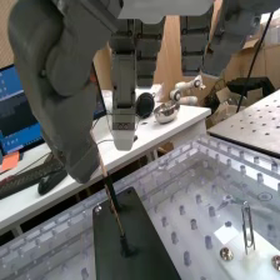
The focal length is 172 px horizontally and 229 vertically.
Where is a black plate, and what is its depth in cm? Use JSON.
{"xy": [134, 240], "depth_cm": 18.6}
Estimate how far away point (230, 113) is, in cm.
209.4
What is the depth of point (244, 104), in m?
2.042
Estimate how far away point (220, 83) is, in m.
2.934
